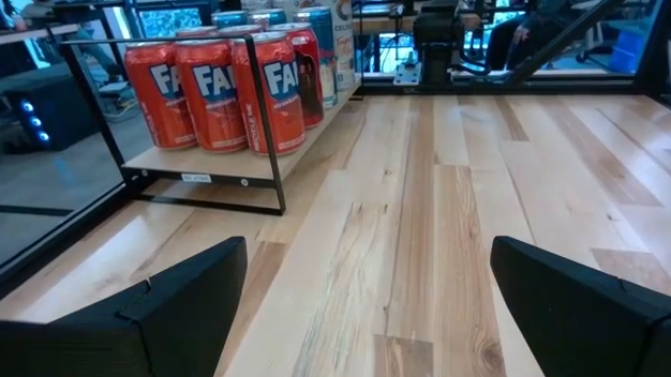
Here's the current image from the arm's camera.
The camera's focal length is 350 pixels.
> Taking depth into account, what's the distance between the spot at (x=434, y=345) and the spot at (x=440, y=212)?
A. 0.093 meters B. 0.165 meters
B
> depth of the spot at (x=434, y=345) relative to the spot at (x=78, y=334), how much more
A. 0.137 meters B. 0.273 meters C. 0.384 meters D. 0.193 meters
D
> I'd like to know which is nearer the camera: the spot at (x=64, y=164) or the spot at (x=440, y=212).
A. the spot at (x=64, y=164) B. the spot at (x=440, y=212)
B
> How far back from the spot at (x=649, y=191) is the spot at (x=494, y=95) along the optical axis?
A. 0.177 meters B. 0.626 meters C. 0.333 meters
C
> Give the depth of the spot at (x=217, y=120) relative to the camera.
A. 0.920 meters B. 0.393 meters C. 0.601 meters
B
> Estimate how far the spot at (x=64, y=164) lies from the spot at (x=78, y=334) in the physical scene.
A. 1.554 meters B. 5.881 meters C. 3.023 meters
C
